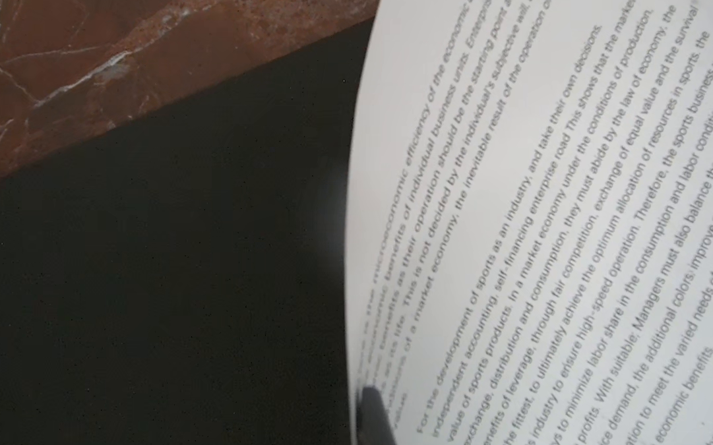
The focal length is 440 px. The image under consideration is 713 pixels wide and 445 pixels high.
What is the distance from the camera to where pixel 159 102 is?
17.4cm

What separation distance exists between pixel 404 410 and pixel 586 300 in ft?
0.211

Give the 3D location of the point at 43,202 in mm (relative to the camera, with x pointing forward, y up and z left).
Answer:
(169, 8, 118)

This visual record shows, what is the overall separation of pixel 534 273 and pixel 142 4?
0.594 ft

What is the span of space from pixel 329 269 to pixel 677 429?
0.375 ft

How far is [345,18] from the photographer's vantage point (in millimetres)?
174

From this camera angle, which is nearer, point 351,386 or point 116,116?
point 351,386

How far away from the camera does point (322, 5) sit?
0.573 ft

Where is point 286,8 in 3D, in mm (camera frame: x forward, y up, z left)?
(176, 83, 29)

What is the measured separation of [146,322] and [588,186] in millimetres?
154

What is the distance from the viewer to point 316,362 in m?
0.158

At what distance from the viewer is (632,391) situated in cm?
14.0

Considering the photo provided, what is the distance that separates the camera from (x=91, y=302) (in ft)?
0.540

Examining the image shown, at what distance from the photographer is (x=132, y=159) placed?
0.554ft

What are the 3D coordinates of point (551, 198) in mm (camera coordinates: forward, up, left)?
(138, 7, -60)

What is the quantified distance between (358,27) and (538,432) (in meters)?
0.144

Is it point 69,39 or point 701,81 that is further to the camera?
point 69,39

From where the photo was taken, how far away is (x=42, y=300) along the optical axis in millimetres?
165

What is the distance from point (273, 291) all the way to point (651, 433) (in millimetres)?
124

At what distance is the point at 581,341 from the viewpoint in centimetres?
14.0
